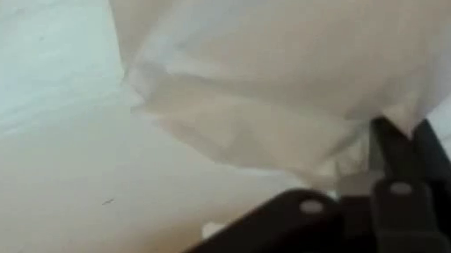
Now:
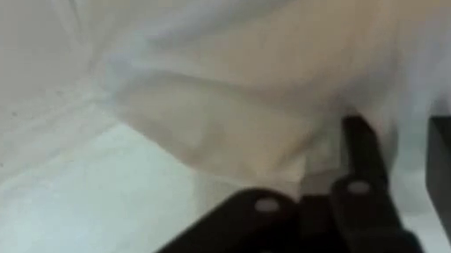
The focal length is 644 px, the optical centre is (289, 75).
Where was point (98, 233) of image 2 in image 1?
out of view
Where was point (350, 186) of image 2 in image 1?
on the gripper
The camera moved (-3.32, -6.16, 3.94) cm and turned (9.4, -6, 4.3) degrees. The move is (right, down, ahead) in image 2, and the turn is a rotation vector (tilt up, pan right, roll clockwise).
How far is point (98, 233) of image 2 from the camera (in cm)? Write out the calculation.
Same point in image 1: out of view, so can't triangulate
Depth by eye ≈ 20.2 cm
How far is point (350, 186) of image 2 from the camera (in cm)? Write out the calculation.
Same point in image 1: it moves with the camera, so can't triangulate
Depth by eye ≈ 12.8 cm
